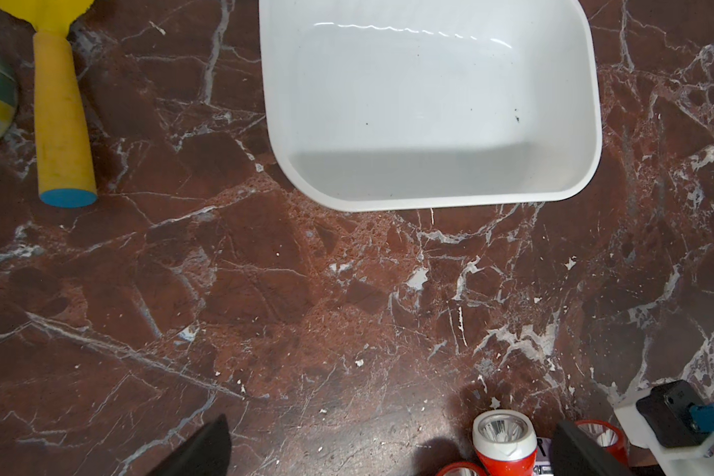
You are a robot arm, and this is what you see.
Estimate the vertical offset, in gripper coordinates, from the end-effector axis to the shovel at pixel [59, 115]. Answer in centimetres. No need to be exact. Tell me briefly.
Go 6 cm up.

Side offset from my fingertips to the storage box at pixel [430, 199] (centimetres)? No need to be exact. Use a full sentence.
I need to move sideways to line up with the storage box at pixel [430, 199], and the move is 3 cm to the right.

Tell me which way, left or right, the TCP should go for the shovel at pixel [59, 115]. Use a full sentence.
To grasp the shovel at pixel [59, 115], the jaws have to slide left.

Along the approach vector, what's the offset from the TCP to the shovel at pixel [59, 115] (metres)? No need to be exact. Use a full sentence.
The forward offset of the shovel at pixel [59, 115] from the gripper's fingertips along the gripper's axis is 0.15 m.

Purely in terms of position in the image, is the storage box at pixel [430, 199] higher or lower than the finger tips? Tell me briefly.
In the image, the storage box at pixel [430, 199] appears higher than the finger tips.

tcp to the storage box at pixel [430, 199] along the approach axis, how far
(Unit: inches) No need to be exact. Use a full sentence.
In the pointing direction, the distance still to close between the jaws and the storage box at pixel [430, 199] is 6 in.

